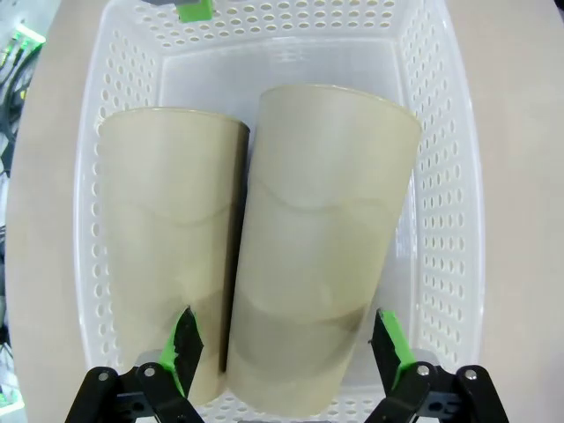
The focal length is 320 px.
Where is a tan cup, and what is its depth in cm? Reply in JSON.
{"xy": [336, 149], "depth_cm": 12.1}
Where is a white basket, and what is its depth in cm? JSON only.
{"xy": [390, 48], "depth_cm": 21.2}
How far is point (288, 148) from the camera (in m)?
0.13
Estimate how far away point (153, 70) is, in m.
0.22
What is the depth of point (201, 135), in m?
0.13
